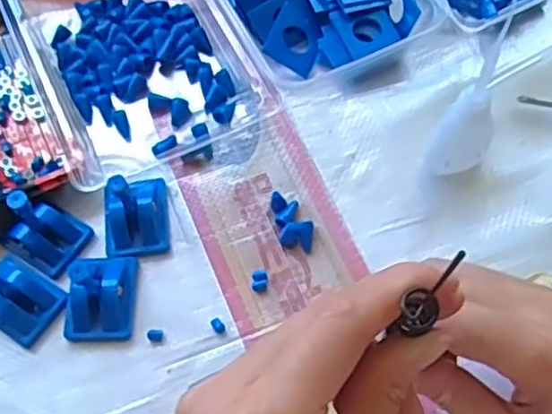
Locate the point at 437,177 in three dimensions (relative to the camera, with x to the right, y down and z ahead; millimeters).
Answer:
(90, -16, 396)

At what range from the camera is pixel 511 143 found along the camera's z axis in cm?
40.0

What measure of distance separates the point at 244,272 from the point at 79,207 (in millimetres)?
101

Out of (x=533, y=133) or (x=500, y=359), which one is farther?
(x=533, y=133)

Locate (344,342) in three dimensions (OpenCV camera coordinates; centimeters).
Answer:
(2.0, 3.8, 20.3)

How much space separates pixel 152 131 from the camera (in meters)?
0.430

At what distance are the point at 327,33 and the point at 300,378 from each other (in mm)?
288

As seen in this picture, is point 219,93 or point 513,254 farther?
point 219,93

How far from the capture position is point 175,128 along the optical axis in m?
0.424

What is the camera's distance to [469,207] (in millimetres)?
387

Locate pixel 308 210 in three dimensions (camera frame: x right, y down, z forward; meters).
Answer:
(0.018, 0.002, 0.393)

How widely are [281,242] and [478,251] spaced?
4.06 inches

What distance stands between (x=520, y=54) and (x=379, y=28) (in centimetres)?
8.7

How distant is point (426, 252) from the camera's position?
0.375 m

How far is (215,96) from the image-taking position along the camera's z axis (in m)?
0.429

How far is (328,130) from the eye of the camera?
418 mm

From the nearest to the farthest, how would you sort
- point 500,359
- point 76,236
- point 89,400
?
1. point 500,359
2. point 89,400
3. point 76,236

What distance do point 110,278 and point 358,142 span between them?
158 millimetres

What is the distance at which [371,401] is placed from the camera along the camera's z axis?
218 millimetres

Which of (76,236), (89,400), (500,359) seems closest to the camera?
(500,359)

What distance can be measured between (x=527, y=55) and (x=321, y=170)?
148 mm

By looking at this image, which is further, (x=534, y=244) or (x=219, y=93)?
(x=219, y=93)

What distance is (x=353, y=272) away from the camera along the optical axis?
372 millimetres
